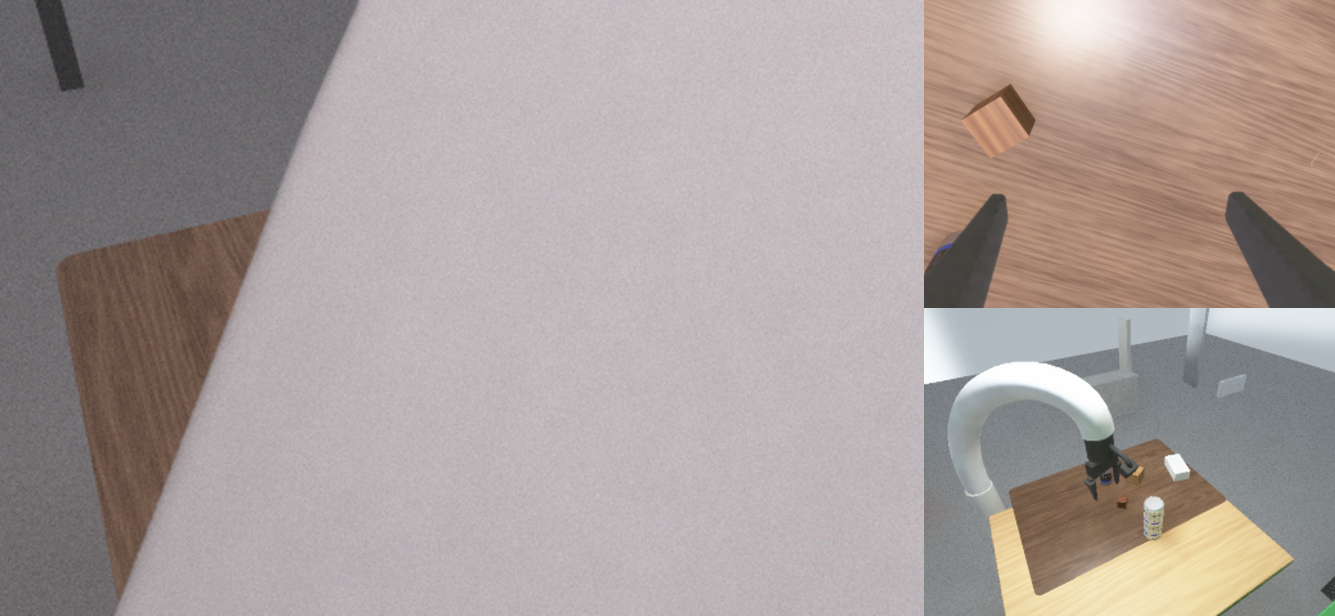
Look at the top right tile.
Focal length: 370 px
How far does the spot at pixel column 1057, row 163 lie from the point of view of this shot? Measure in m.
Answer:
That's 0.256 m.
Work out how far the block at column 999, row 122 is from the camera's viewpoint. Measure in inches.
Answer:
8.2 in from the camera.
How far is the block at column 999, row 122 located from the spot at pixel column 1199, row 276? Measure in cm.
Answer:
Around 20.6 cm.
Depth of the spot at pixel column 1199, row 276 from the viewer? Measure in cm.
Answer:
Estimated at 31.2 cm.
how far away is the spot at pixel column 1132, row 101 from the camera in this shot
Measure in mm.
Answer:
Somewhere near 242 mm.
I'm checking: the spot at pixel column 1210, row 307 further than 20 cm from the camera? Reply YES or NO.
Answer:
YES
